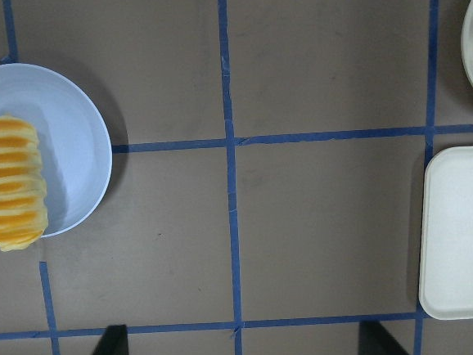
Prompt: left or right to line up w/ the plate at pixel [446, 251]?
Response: right

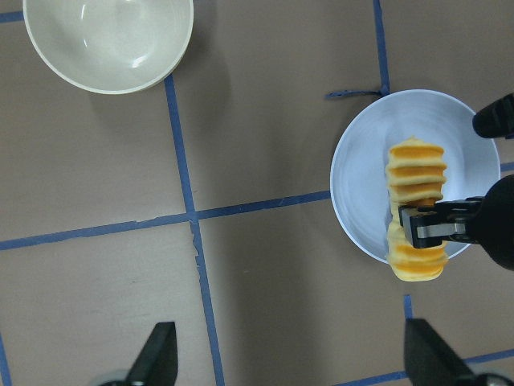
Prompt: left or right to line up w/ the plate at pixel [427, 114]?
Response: right

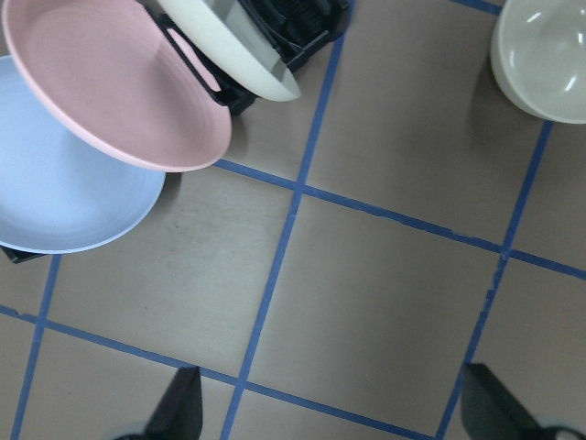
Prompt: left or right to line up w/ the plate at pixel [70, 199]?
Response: left

